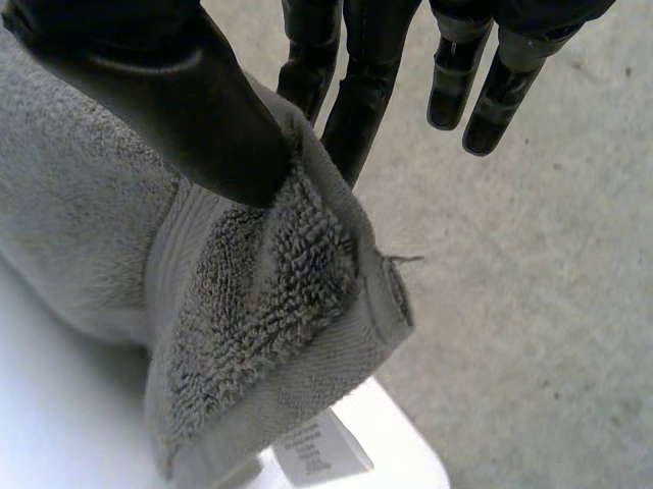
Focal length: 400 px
distance from camera to the spot at pixel (598, 273)?
=> I'd say 0.565 m.
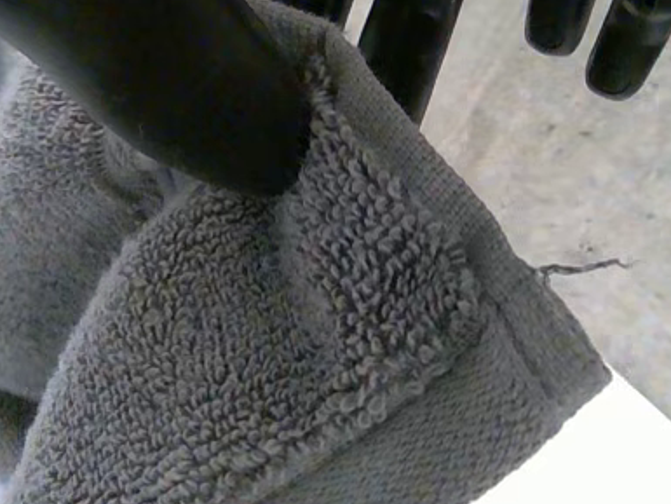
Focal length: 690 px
distance from camera to the spot at pixel (616, 159)?
=> I'd say 0.678 m.
